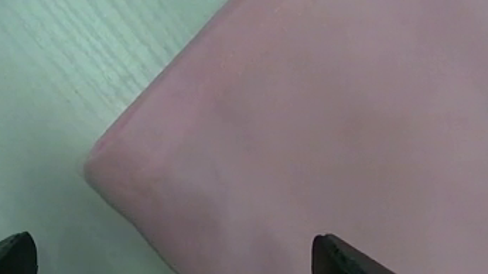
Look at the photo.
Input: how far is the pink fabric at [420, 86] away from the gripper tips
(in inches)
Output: It measures 4.2 in.
